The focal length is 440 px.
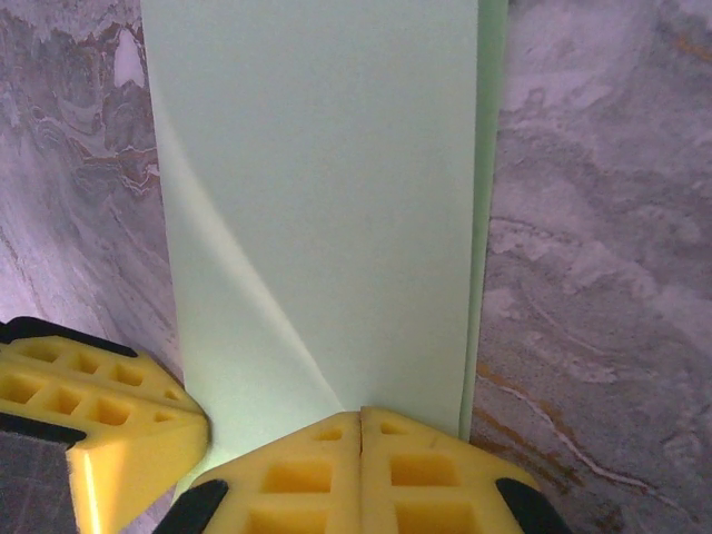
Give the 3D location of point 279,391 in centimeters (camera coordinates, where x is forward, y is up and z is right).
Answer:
(11.4, -3.2, -2.0)

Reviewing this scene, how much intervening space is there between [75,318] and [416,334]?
194 millimetres

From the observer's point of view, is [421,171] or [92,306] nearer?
[421,171]

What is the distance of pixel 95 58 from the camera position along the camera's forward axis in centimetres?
15.5

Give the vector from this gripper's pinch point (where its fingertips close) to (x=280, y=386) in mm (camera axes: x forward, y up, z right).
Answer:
(20, 4, -21)

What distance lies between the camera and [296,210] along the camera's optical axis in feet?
0.33

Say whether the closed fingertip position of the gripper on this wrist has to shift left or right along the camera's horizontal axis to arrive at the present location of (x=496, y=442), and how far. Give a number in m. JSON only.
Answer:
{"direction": "right", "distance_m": 0.024}

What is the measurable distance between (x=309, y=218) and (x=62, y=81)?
5.96 inches

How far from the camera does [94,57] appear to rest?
15.6 cm

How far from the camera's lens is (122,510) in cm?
11.8

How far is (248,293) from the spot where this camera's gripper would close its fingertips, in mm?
48

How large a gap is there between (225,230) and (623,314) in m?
0.10

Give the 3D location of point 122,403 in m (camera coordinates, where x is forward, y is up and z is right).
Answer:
(0.126, -0.040, -0.069)

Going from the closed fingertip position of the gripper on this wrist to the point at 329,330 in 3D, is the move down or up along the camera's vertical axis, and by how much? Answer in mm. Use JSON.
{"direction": "up", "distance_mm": 21}

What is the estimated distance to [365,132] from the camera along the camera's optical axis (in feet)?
0.28

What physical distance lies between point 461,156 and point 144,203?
11.6cm

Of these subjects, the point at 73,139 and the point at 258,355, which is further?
the point at 73,139

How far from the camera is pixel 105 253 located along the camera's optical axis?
0.17 meters

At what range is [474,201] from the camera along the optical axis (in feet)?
0.24

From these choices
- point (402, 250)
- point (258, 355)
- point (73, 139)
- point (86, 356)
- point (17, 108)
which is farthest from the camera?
point (17, 108)

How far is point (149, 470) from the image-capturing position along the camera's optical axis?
12.2 centimetres

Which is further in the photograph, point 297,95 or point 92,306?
point 92,306

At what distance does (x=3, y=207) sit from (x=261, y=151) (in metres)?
0.25

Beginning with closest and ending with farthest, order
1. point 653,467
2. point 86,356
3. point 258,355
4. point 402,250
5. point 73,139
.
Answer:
1. point 653,467
2. point 402,250
3. point 258,355
4. point 86,356
5. point 73,139

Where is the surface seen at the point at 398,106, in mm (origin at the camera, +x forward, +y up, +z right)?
(79, 29, 8)

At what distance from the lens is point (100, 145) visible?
0.16 metres

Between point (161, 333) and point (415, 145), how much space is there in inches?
4.62
